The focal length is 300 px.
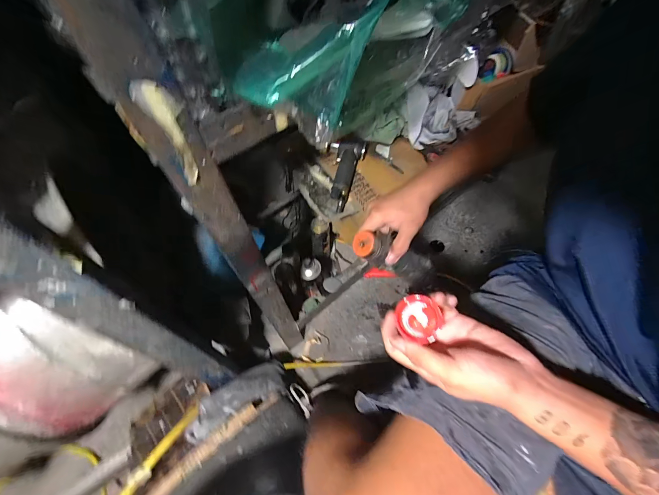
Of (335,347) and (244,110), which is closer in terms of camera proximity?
(244,110)

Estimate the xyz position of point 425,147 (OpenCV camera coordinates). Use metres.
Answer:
(0.231, -0.241, 0.712)

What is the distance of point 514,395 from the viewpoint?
9.98 inches

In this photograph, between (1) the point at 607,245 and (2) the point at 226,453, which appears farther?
(2) the point at 226,453

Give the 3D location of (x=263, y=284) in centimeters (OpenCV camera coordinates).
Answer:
(-11.4, 6.4, 51.3)

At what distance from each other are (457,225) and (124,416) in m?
1.119

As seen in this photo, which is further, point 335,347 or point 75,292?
point 335,347

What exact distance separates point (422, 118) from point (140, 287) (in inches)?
28.95

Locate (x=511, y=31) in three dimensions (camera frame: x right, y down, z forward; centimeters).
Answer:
(42.3, -50.2, 68.6)

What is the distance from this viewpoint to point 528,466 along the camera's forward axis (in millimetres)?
255

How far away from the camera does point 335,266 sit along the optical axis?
95.6cm

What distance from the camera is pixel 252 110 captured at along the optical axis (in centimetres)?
29.6

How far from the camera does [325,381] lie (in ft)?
2.477

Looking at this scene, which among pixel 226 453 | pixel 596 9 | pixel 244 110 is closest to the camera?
pixel 244 110

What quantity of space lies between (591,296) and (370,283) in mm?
611

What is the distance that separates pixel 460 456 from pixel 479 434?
2.9 centimetres

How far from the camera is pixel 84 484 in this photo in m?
0.581

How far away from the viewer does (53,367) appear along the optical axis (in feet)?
1.284

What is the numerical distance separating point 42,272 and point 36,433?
33.3 centimetres

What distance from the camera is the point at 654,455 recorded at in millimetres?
236

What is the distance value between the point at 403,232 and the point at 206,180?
0.273 metres

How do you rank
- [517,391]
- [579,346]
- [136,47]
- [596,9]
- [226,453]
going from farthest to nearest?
[596,9] > [226,453] > [579,346] > [517,391] > [136,47]

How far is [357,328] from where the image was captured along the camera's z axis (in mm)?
834
